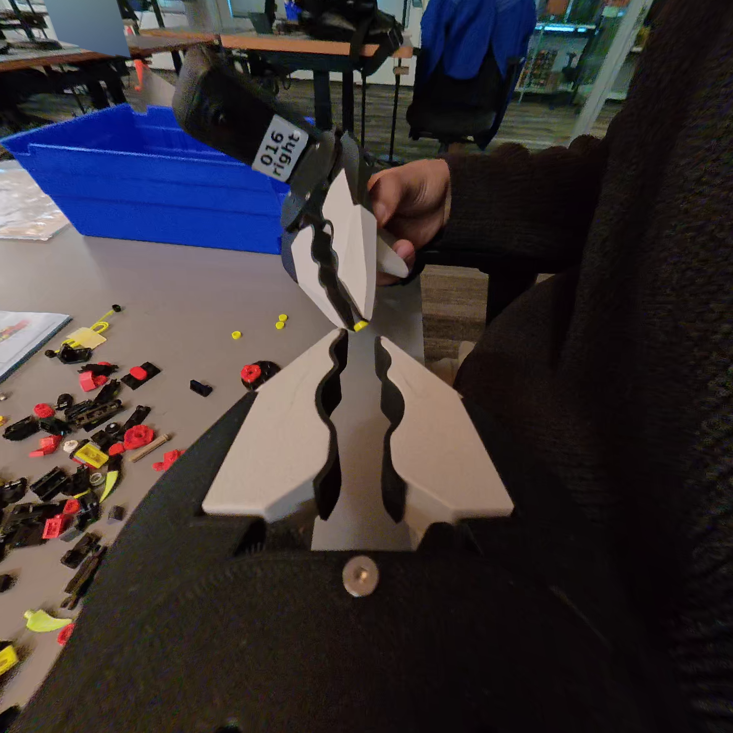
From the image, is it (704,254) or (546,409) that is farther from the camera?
(546,409)

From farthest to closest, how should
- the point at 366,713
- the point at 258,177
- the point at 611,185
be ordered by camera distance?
the point at 258,177 > the point at 611,185 > the point at 366,713

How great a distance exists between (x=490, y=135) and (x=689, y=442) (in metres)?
2.487

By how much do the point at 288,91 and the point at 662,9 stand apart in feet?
18.529

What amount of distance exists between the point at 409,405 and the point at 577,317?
0.146 m

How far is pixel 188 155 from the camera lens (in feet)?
1.581

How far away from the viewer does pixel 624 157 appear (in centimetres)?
15.9

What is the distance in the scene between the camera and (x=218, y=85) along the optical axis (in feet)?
0.576

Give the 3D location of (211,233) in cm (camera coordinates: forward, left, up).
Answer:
(37.2, 18.7, 16.1)

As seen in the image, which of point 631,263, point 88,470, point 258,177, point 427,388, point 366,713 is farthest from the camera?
point 258,177

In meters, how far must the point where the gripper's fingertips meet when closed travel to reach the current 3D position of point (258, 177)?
0.260

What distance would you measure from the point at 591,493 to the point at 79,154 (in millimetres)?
508

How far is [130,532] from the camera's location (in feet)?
0.198

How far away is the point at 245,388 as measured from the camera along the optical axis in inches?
9.85

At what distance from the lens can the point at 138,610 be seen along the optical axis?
0.049 meters

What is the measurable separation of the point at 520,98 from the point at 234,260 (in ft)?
19.928

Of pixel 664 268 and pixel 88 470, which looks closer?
pixel 664 268

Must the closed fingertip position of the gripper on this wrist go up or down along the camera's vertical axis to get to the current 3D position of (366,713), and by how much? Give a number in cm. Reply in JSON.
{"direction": "down", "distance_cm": 5.7}

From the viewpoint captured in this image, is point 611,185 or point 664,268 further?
point 611,185

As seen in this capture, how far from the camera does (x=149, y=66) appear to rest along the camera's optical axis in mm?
2177

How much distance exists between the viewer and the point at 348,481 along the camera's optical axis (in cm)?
20.3

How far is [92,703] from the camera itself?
38 mm

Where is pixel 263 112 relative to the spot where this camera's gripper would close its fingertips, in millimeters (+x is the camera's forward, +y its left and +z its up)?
(45, 66, 149)

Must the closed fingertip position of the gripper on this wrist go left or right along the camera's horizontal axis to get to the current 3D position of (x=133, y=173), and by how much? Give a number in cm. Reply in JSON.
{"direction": "left", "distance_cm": 24.3}

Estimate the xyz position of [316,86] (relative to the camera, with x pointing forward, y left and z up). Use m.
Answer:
(1.335, 0.218, 1.214)

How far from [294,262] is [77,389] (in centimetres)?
20.2

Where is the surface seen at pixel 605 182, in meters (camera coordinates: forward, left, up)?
(0.175, -0.136, 0.104)
